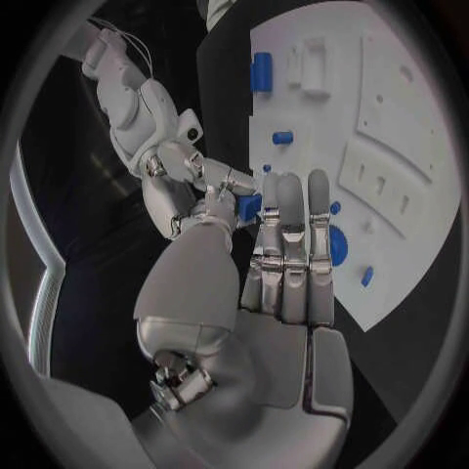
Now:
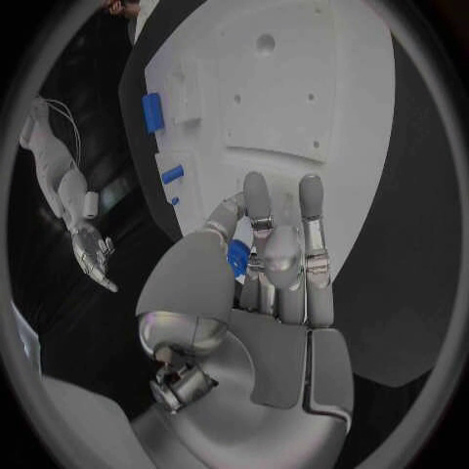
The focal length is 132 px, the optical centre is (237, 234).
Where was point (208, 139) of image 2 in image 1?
[335, 117]
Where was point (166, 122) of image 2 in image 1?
[276, 85]
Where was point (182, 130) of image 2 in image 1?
[298, 98]
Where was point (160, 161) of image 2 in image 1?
[257, 123]
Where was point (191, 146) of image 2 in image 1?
[309, 117]
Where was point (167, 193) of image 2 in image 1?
[254, 159]
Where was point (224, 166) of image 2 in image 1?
[350, 149]
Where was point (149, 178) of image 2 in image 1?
[223, 141]
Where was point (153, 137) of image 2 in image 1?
[247, 98]
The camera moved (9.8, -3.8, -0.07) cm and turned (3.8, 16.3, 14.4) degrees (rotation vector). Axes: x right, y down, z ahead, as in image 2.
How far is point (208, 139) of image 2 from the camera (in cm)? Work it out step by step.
In image 1: (335, 117)
Lens distortion: too large to triangulate
Estimated depth ≈ 16.0 cm
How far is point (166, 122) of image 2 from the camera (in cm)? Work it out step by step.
In image 1: (276, 85)
Lens distortion: too large to triangulate
Estimated depth ≈ 19.6 cm
